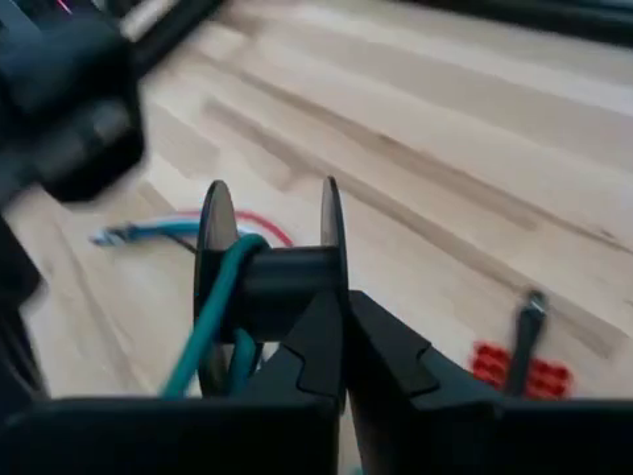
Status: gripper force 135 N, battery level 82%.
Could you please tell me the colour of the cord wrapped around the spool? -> Teal green
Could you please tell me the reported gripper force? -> 135 N
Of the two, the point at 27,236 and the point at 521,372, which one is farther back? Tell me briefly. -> I think the point at 27,236.
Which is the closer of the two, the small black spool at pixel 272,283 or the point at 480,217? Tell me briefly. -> the small black spool at pixel 272,283
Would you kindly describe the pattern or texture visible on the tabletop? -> It has light wood strips with some darker brown streaks.
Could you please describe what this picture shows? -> A black spool with a green cord around it is held by a dark gripper above a wooden surface, with some blurry items in the background.
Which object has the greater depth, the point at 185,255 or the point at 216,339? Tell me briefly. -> That's the point at 185,255.
